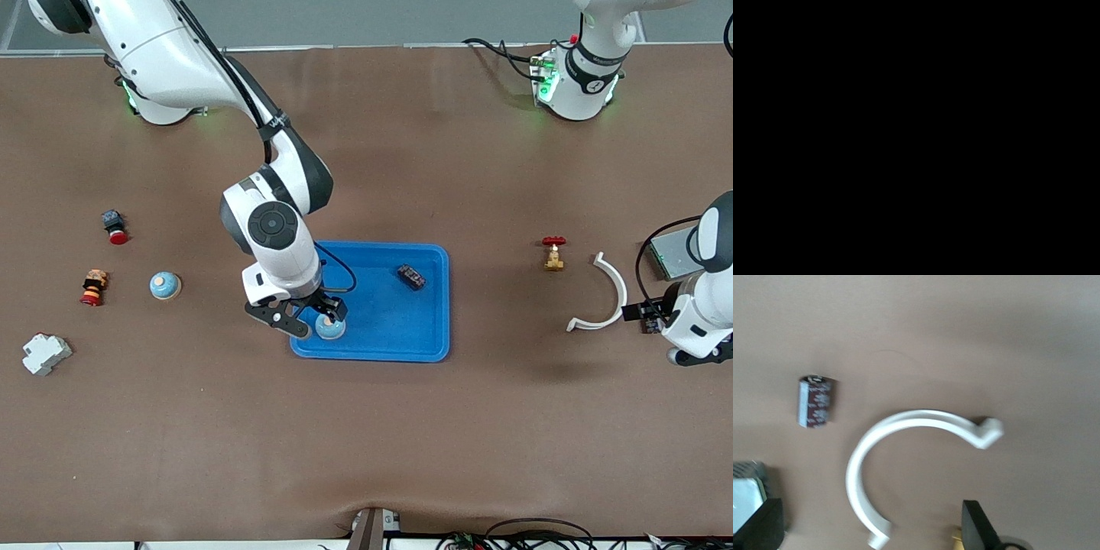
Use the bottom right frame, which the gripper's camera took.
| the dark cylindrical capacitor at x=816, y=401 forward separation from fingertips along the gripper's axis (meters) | 0.14 |
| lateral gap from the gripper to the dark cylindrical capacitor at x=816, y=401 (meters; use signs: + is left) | 0.06 |
